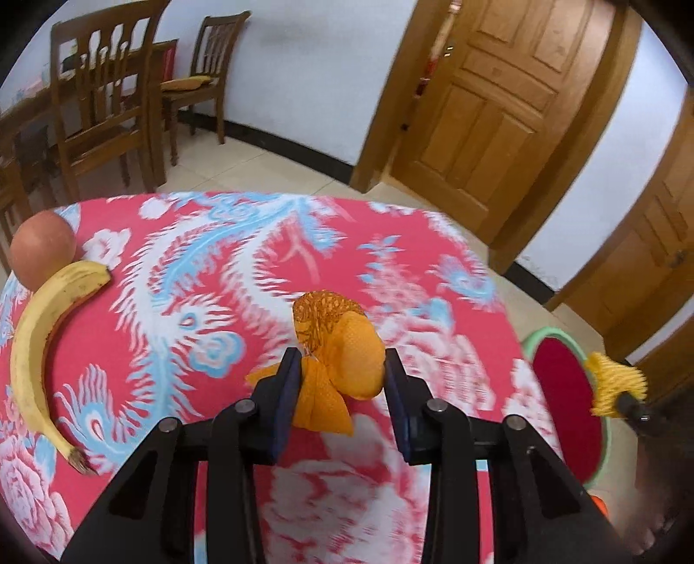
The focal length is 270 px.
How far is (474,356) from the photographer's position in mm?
214

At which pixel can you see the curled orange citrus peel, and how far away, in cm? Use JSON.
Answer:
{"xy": [342, 352], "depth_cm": 10.9}

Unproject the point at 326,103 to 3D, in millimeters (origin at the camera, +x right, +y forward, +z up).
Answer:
(-94, 1139, 955)

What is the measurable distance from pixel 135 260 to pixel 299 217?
6.62 inches

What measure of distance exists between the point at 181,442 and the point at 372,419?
0.415 feet

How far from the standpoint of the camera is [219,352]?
0.520 ft

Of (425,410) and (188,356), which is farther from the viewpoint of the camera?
(188,356)

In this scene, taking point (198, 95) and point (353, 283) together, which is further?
point (198, 95)

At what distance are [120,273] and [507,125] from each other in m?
1.58

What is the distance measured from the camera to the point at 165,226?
0.688ft

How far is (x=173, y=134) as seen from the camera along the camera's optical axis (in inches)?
41.68

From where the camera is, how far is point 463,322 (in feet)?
0.78

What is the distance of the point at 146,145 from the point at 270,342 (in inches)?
42.30

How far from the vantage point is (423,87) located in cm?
120.1

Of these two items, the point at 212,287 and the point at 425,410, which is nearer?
the point at 425,410

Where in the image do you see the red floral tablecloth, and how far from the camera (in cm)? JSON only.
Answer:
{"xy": [269, 243], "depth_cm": 23.1}

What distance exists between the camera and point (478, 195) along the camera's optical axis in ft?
4.39

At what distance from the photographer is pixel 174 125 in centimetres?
101.5

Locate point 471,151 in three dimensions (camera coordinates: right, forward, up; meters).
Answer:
(0.705, 1.225, 0.761)
